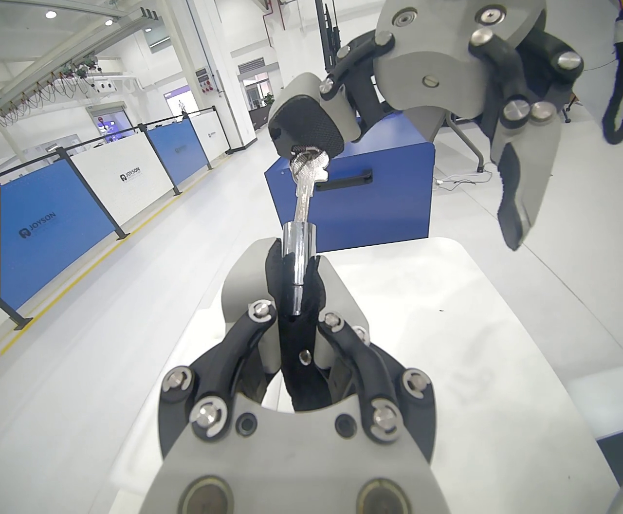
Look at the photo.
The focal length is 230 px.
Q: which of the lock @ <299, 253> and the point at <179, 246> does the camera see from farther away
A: The point at <179, 246>
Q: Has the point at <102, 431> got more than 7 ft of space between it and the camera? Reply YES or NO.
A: NO
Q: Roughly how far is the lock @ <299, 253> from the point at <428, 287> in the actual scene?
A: 1.4 ft
